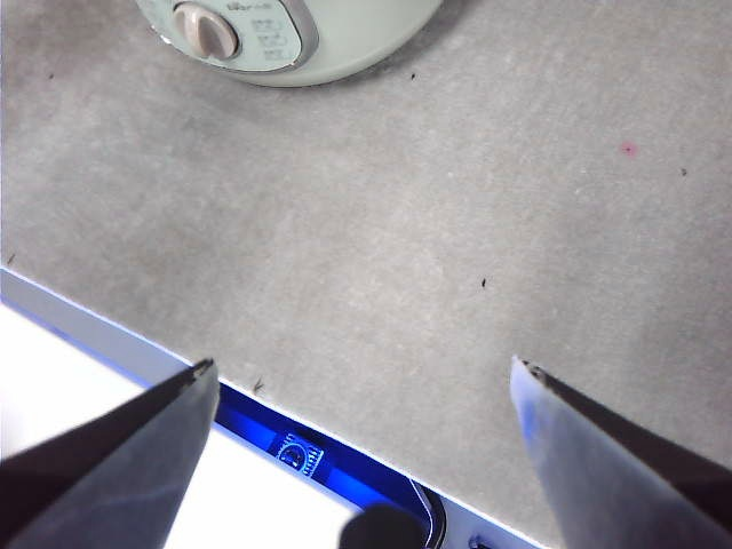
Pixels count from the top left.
How far is the pot at (344, 47) displaced vertically from the end effector's aim, in the end effector frame? In cm, please. A rough figure will do. Tell me briefly.
Around 9 centimetres up, I think.
The pot at (344, 47), relative to the gripper: left side or right side? Tell me briefly.
Should be left.
Along the approach vector, what's the offset from the TCP to the pot at (344, 47)? In cm, please. A rough figure will do. Tell me briefly.
I'd say 25 centimetres.
